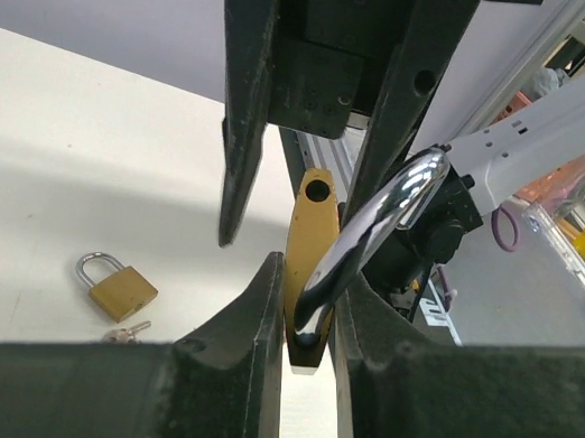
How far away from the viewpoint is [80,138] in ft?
1.395

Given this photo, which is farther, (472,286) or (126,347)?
(472,286)

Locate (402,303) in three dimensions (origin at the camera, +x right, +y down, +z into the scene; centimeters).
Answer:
(11.4, 8.7, 44.6)

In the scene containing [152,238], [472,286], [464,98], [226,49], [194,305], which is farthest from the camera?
[464,98]

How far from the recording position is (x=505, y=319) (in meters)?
0.542

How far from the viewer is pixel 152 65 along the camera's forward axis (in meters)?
0.605

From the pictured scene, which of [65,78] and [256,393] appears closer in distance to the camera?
[256,393]

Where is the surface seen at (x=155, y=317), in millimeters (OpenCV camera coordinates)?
(-102, 73, 332)

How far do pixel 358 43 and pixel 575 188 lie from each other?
0.784 meters

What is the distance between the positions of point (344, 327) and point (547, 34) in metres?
0.736

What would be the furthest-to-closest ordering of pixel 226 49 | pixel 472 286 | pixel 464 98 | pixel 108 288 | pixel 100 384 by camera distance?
pixel 464 98
pixel 472 286
pixel 108 288
pixel 226 49
pixel 100 384

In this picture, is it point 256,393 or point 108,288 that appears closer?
point 256,393

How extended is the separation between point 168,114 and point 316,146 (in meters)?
0.213

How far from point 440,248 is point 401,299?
0.261 feet

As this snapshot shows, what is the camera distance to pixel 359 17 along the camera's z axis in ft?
0.537

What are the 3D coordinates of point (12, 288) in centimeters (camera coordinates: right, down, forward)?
(-18.6, 4.6, 30.1)

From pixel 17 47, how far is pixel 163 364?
56.2 cm

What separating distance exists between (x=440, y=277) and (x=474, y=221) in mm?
157

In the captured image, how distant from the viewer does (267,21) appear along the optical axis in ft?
0.490

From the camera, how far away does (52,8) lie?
535mm

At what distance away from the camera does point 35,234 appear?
335 mm

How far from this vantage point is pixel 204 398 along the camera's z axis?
0.151 feet

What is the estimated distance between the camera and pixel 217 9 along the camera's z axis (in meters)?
0.567
